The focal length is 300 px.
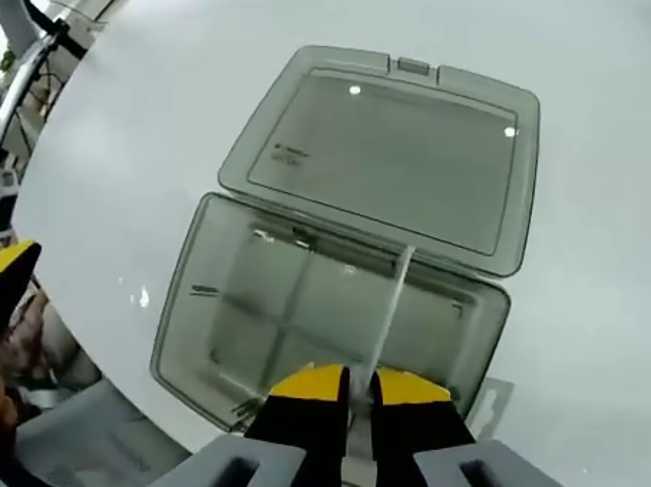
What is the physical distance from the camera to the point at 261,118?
0.172 m

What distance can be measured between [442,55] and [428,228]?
0.150 meters

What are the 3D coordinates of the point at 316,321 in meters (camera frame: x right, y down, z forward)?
(-0.006, 0.045, 0.172)

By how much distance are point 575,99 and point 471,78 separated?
102 millimetres

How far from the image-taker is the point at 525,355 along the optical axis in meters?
0.137

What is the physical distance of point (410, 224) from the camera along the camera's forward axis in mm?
138

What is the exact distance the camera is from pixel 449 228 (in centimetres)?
13.3

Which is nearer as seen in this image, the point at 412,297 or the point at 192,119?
the point at 412,297

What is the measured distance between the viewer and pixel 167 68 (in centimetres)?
27.1

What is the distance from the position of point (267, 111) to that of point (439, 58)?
0.134 meters

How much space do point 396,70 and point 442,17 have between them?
0.351 ft

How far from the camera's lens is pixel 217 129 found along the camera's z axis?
0.224 m

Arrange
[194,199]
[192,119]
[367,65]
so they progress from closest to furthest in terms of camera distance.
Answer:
[367,65]
[194,199]
[192,119]

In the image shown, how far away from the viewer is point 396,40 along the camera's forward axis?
198 mm

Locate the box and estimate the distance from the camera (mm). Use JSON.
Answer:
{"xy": [181, 314], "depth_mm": 160}

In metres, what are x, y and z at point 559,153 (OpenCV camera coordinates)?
(0.153, -0.059, 0.150)

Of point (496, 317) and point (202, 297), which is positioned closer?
point (496, 317)

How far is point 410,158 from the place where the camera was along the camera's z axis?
150mm
